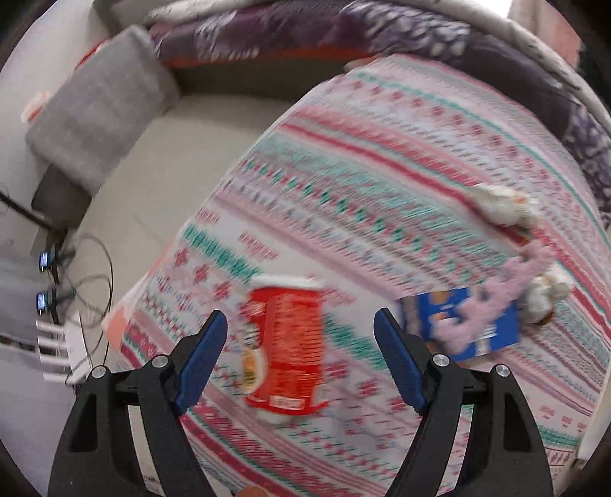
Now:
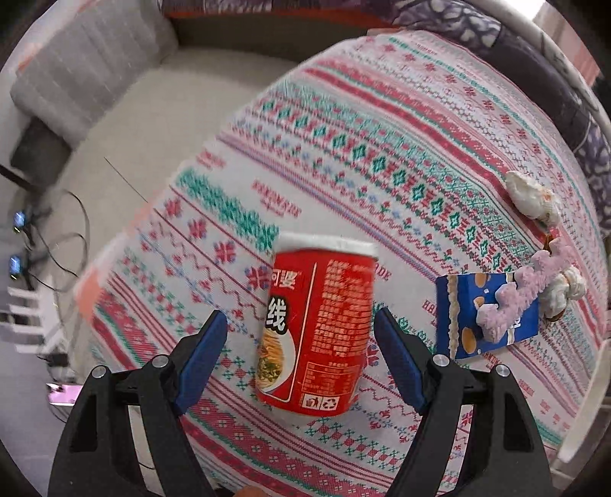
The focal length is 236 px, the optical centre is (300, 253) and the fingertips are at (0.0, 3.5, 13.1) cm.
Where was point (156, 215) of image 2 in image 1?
[169, 263]
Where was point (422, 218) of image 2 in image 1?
[383, 248]
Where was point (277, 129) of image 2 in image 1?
[258, 185]
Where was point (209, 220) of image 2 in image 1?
[209, 266]
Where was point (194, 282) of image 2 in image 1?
[199, 314]
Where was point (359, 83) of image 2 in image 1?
[328, 129]
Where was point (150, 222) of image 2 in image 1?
[165, 269]
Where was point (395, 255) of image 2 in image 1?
[356, 284]
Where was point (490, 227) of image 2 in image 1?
[457, 244]
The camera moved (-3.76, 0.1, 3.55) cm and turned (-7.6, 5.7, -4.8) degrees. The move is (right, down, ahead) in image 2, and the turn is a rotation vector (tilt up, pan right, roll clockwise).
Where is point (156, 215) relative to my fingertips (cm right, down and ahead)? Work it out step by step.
Match in image 1: (169, 263)
Lens distortion: too large to triangulate
Estimated depth: about 15.8 cm
Right of the camera: about -11.3 cm
Down from the camera: about -3.0 cm
From the fingertips = (right, down, depth) - fingertips = (-11.3, -3.0, 15.8) - (0.0, 3.5, 13.1) = (-11.3, -6.5, 2.7) cm
Is that point where the fingertips would close? no
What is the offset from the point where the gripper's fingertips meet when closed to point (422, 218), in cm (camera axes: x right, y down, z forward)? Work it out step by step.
Match in image 1: (383, 248)
Lens distortion: too large to triangulate
Estimated depth: about 15.1 cm
Right of the camera: about 8.7 cm
Down from the camera: about -2.5 cm
From the fingertips = (right, down, depth) - fingertips = (8.7, -2.5, 15.1) - (0.0, 3.5, 13.1) = (8.7, -6.0, 2.0) cm
Is that point where the fingertips would close? no
